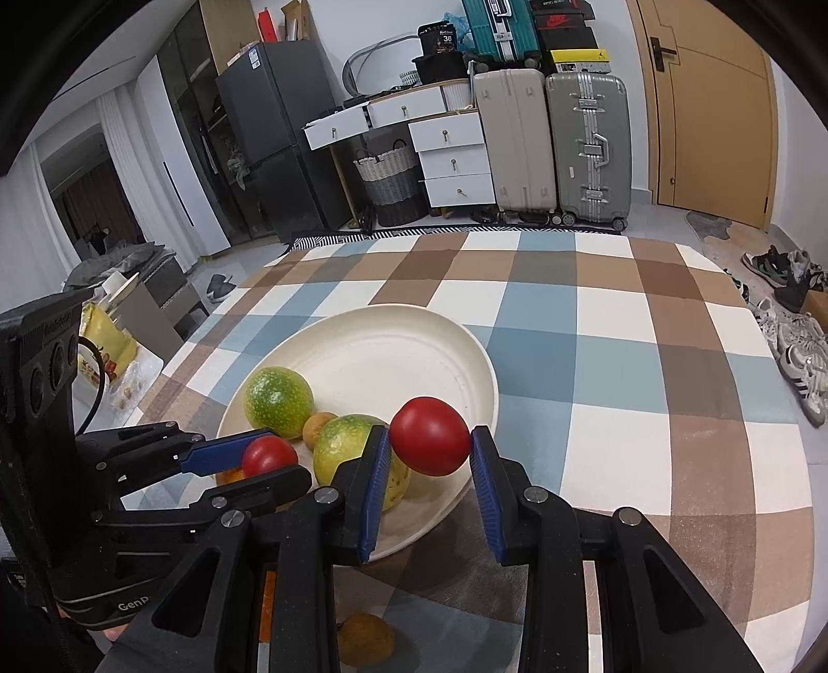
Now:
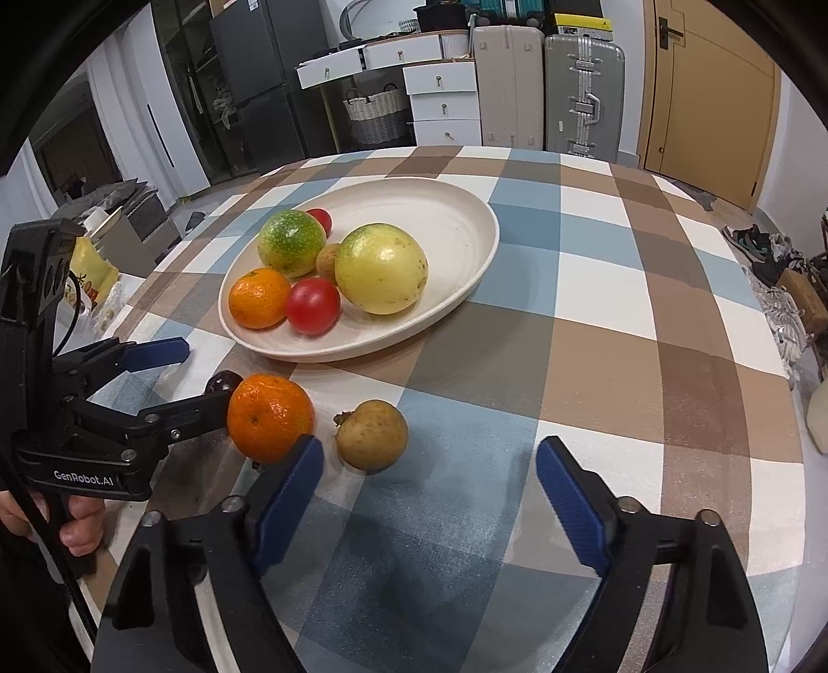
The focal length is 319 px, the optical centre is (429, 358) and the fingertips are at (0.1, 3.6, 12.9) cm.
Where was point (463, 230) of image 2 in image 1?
[462, 383]
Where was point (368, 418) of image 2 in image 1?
[355, 639]
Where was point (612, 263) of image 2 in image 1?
[633, 409]
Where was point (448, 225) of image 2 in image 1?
[444, 376]
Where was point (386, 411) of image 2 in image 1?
[371, 631]
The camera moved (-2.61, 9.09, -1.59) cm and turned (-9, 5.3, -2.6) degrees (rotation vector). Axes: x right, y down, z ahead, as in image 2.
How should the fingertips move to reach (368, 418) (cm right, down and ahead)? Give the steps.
Match in image 1: (355, 639)
Lens distortion: too large to triangulate
Estimated depth ≈ 14.1 cm
Right of the camera = (x − centre x) × depth / focal length = (368 − 429) × 14.1 / 319 = -2.7 cm
Down from the camera = (y − centre y) × depth / focal length = (418 − 358) × 14.1 / 319 = 2.7 cm
Offset = (right, down, depth) − fingertips = (-2.7, 2.7, 14.1) − (0.1, 3.6, 12.9) = (-2.8, -0.9, 1.2) cm
Between the fingers? maybe
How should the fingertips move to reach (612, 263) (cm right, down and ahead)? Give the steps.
Match in image 1: (633, 409)
Lens distortion: too large to triangulate
Estimated depth ≈ 22.7 cm
Right of the camera ≈ 15.3 cm
Down from the camera ≈ -8.0 cm
Offset = (right, down, depth) − fingertips = (15.3, -8.0, 22.7) − (0.1, 3.6, 12.9) = (15.2, -11.6, 9.8) cm
Between the fingers? no
